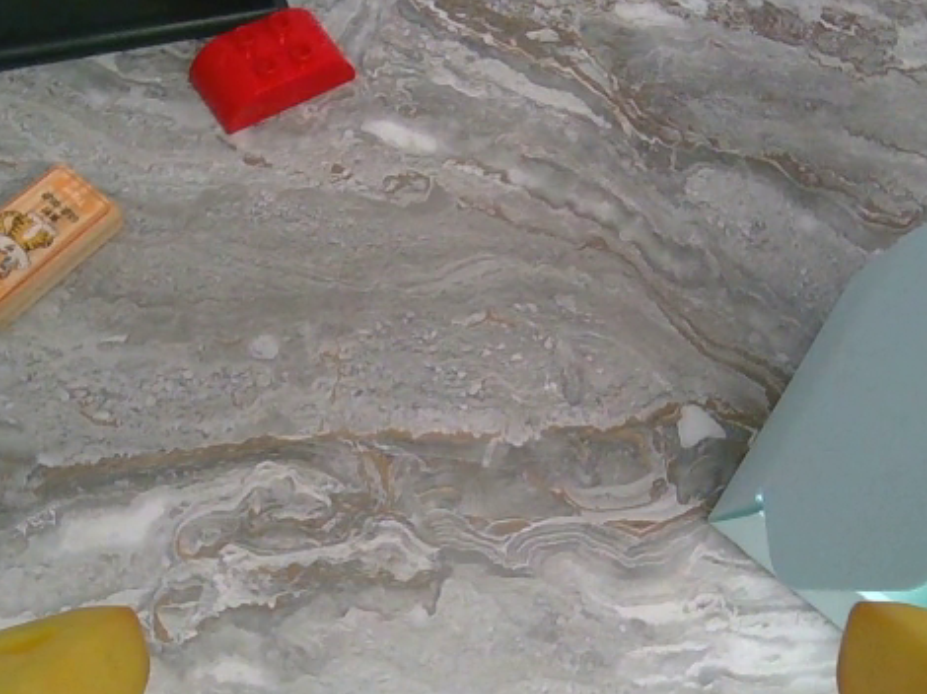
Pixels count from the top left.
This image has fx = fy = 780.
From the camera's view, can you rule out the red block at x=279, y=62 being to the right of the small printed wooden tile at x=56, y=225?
no
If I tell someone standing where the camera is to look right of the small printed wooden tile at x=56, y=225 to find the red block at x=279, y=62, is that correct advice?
yes
